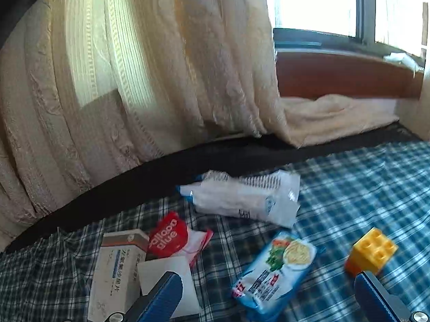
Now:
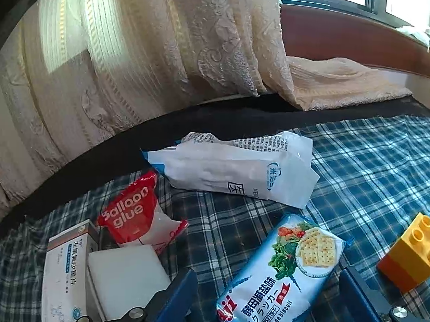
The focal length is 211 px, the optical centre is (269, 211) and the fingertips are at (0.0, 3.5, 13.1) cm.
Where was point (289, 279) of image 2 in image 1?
[278, 271]
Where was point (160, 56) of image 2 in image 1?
[181, 106]
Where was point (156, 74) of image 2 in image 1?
[178, 118]
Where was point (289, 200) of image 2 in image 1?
[281, 222]
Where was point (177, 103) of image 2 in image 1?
[193, 140]
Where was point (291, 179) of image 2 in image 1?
[283, 207]
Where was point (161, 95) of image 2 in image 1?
[180, 134]
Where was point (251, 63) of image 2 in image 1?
[253, 113]
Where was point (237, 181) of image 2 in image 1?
[245, 209]
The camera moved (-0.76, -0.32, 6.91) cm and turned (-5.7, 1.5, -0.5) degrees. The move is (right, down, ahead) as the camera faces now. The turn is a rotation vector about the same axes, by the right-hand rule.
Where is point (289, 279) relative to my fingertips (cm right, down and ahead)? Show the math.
Same point in image 1: (278, 271)
Lens distortion: small
Corrected for the turn = (278, 271) rotated by (5.7, -1.5, 0.5) degrees = (272, 249)
Disparity in y = 249 − 279 = -30 px
Pixels from centre = 249 − 211 = 38 px
Depth = (focal length × move down − pixels from centre × move ahead) ÷ disparity = (211 × (-0.32) − 38 × 6.91) ÷ (-30) = (-67.52 − 262.58) ÷ (-30) = -330.1 ÷ (-30) = 11.0 cm
Right of the camera = (x − centre x) × depth ÷ focal length = (289 − 269) × 11.0 ÷ 211 = 1.0 cm
Down from the camera = (y − centre y) × depth ÷ focal length = (279 − 211) × 11.0 ÷ 211 = 3.5 cm
From the fingertips = (right, down, depth) − fingertips = (1.0, 3.5, 11.0) − (0.0, 3.5, 13.1) = (1.0, 0.0, -2.1) cm
Between the fingers? yes
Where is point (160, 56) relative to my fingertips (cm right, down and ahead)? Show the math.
Same point in image 1: (181, 106)
Lens distortion: too large to triangulate
Depth ≈ 15.7 cm
Right of the camera ≈ -11.7 cm
Down from the camera ≈ -16.6 cm
From the fingertips = (right, down, depth) − fingertips = (-11.7, -16.6, 15.7) − (0.0, 3.5, 13.1) = (-11.7, -20.1, 2.6) cm
Between the fingers? no
